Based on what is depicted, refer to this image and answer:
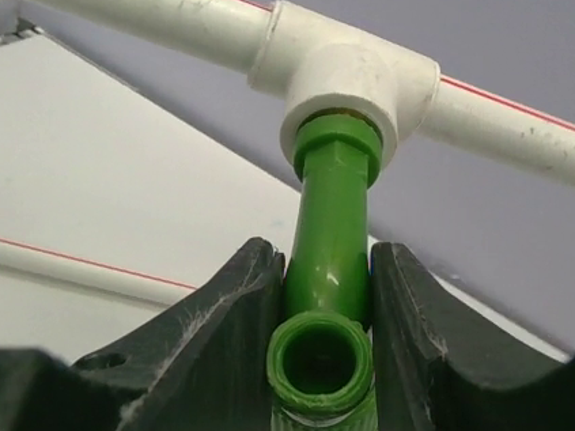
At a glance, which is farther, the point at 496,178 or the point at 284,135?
the point at 496,178

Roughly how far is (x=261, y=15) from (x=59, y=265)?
418 mm

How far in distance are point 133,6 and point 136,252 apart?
453 mm

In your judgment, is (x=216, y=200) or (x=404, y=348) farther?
(x=216, y=200)

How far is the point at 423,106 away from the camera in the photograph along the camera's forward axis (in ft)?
0.670

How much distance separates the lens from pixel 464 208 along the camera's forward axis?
0.699 metres

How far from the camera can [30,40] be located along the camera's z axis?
83.1 centimetres

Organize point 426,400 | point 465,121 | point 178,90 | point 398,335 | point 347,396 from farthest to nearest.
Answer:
point 178,90, point 465,121, point 347,396, point 398,335, point 426,400

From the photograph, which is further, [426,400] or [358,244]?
[358,244]

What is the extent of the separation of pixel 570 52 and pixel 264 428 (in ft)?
1.869

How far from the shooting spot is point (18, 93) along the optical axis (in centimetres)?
74.2

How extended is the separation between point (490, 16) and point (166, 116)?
1.448 feet

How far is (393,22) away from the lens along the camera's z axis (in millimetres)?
626

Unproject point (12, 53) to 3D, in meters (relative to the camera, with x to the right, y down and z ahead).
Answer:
(-0.363, -0.216, 0.798)

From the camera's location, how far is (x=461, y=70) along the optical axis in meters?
0.617

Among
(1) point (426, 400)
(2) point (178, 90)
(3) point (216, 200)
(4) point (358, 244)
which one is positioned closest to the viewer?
(1) point (426, 400)

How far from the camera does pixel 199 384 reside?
0.205ft

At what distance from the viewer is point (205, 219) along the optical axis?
0.686 metres

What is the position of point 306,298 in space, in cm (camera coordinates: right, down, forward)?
(0.5, 1.8, 13.2)

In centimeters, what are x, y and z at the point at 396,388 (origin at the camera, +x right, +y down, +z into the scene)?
(1.7, 2.7, 9.2)

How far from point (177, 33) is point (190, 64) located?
60.6 cm

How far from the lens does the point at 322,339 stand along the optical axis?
0.386 feet

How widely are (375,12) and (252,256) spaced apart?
1.843ft
